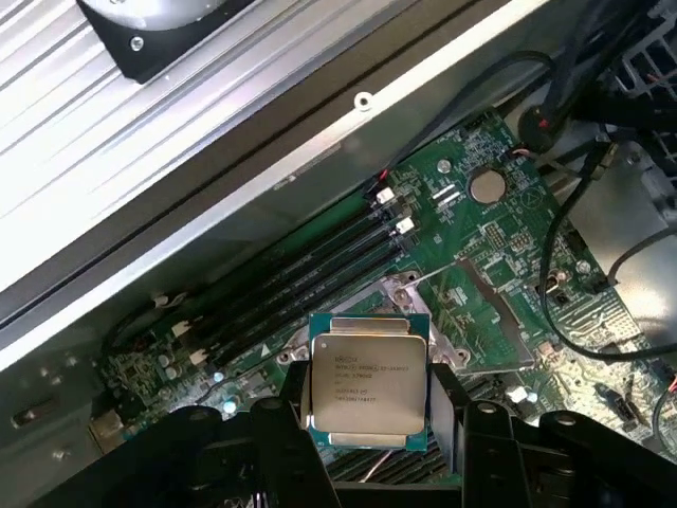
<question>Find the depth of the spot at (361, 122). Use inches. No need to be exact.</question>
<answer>Its depth is about 4 inches.</answer>
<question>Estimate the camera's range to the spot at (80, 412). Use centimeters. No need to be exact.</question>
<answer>I'd say 22 centimeters.</answer>
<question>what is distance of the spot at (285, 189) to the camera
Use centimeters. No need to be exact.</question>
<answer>17 centimeters.</answer>
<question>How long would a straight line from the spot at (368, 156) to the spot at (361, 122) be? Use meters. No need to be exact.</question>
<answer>~0.10 meters</answer>
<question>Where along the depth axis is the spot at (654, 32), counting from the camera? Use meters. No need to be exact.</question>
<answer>The camera is 0.20 meters from the spot at (654, 32).</answer>
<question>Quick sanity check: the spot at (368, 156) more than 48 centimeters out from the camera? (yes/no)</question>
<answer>No.</answer>
